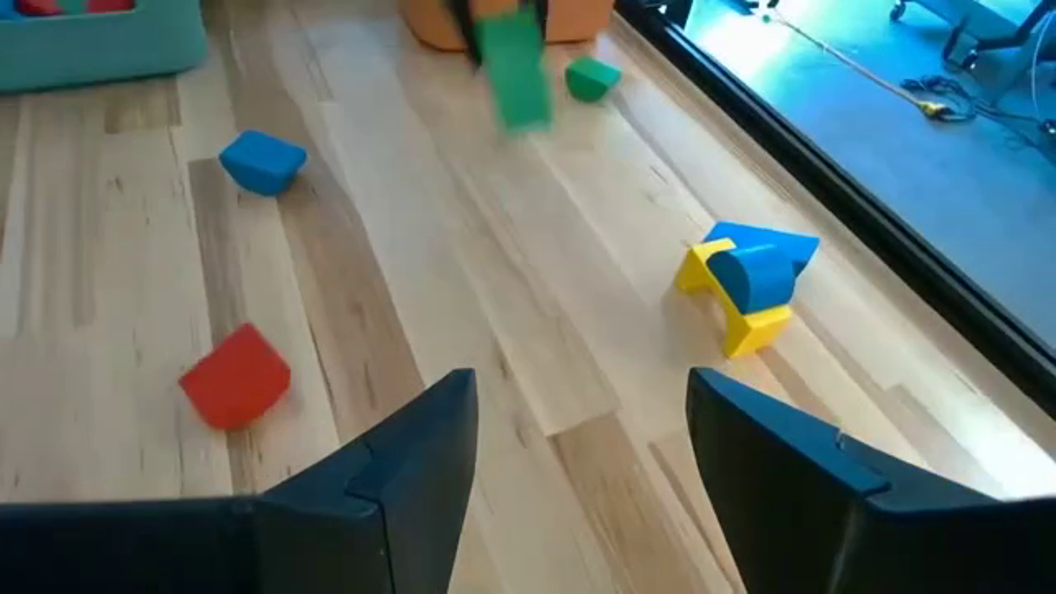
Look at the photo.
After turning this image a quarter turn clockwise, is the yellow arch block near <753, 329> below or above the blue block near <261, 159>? Below
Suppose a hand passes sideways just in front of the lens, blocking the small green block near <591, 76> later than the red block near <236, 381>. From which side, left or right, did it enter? Left
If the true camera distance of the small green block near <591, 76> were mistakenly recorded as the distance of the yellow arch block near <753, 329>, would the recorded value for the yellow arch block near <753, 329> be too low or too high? Too high
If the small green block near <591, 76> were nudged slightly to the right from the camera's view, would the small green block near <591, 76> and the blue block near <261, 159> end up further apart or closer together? Further apart
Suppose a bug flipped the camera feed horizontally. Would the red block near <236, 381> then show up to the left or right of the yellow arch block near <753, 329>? Right
